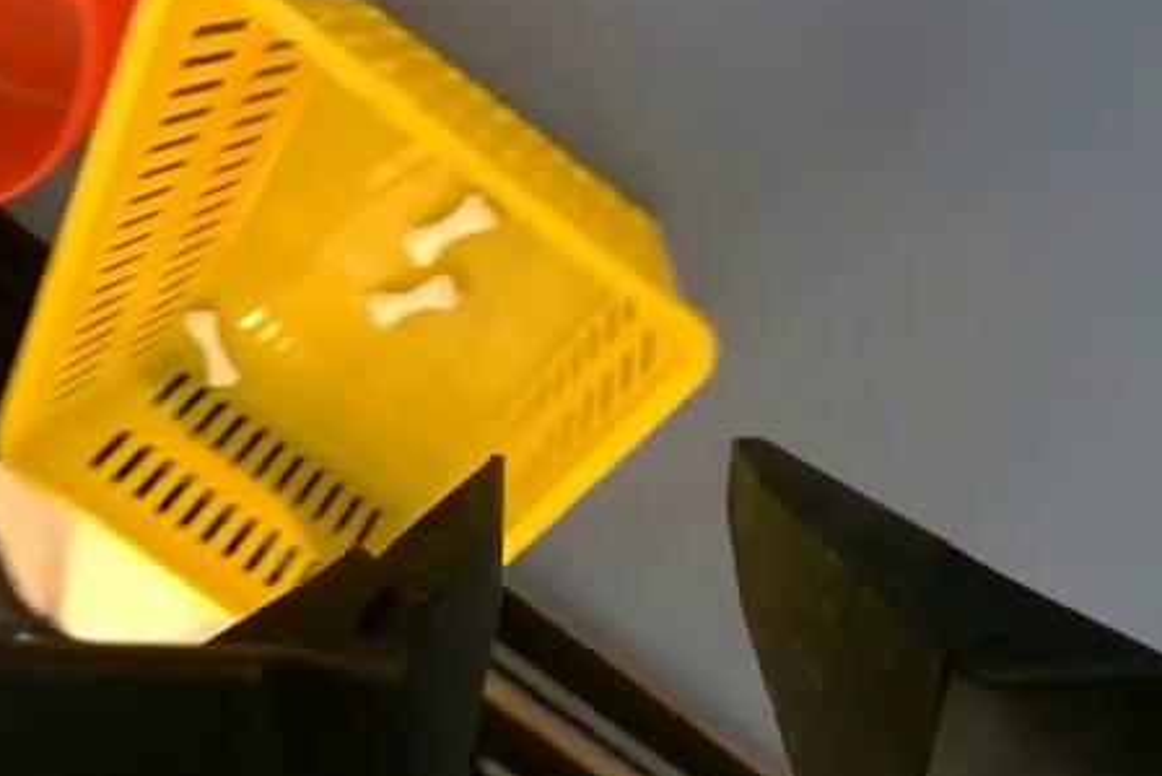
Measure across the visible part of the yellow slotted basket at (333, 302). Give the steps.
Physical size ≈ 11.2 cm
Edge pixels: (86, 172), (585, 489)
Size in the image = sqrt((585 - 86)^2 + (489 - 172)^2) = 591 px
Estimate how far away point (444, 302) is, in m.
0.211
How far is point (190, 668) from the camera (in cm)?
3.4
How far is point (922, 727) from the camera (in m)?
0.063
